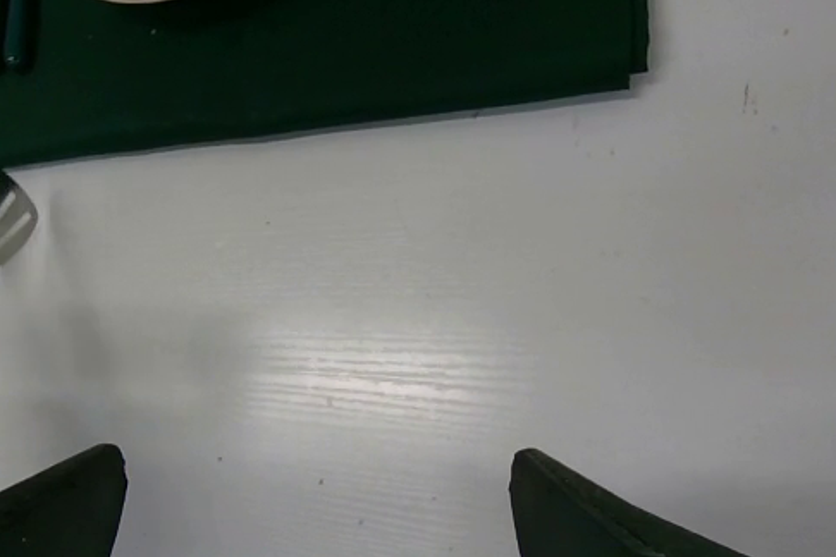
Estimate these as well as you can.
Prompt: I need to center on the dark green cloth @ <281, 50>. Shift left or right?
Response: Relative to my fingers, the dark green cloth @ <281, 50> is on my left.

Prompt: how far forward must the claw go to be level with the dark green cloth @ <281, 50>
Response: Moving straight along its axis, the tool tip reaches the level of the dark green cloth @ <281, 50> after 11.2 inches.

